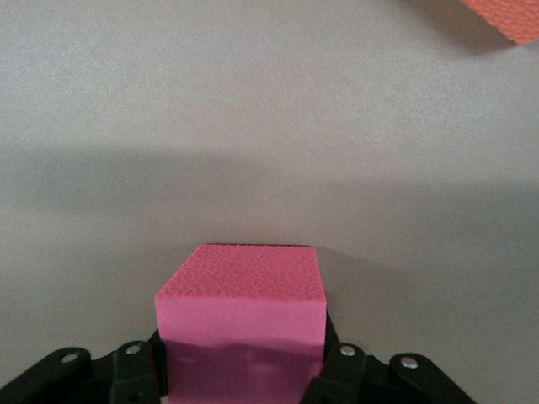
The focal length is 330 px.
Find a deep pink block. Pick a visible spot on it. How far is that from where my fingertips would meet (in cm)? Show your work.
Where the fingertips would meet: pixel (251, 328), depth: about 16.4 cm
Deep pink block: pixel (242, 307), depth: about 11.0 cm
Ahead = object depth - fingertip depth = 11.0 - 16.4 = -5.4 cm
Right of the fingertips: about 0.0 cm
Down from the fingertips: about -2.8 cm
Straight-line distance = sqrt(ahead^2 + right^2 + down^2) = sqrt((-5.4)^2 + 0.0^2 + (-2.8)^2) = 6.1 cm
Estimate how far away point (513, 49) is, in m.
0.145
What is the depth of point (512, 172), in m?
0.156
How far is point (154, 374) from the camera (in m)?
0.094
